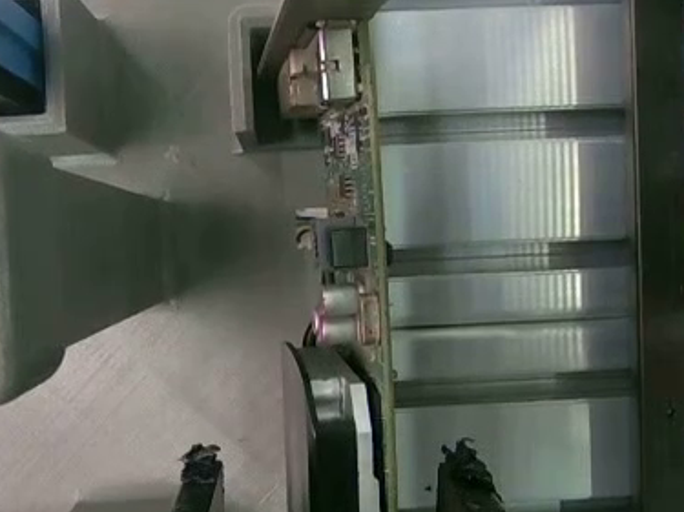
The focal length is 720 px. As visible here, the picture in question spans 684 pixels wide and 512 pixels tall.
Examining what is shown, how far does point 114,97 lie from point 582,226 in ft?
0.47

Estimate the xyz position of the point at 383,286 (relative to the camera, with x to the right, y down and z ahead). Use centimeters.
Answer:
(0.8, 0.6, 13.6)

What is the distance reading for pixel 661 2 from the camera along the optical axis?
201 millimetres

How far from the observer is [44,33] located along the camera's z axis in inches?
6.51

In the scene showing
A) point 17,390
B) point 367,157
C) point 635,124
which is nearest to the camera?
point 17,390

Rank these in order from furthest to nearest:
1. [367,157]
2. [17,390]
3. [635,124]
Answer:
1. [635,124]
2. [367,157]
3. [17,390]

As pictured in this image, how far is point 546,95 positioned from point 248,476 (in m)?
0.14

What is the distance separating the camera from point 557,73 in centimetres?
21.8

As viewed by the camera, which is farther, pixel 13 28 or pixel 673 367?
pixel 673 367

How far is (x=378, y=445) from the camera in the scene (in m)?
0.14

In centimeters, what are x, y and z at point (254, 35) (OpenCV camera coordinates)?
(-2.1, -5.2, 16.9)

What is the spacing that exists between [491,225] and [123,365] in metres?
0.12

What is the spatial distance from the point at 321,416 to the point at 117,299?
45 millimetres

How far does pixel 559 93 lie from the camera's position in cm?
21.8

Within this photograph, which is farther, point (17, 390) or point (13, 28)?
point (13, 28)

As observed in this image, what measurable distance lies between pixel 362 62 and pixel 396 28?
0.297 feet

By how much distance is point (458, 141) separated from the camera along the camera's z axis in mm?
217

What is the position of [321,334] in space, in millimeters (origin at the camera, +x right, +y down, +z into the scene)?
(-4, 16, 148)

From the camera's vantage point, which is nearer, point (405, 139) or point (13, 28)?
point (13, 28)

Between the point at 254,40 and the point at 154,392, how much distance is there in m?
0.10

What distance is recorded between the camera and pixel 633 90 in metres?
0.20

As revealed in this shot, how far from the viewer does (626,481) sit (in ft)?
0.73

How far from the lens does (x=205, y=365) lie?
0.688 ft
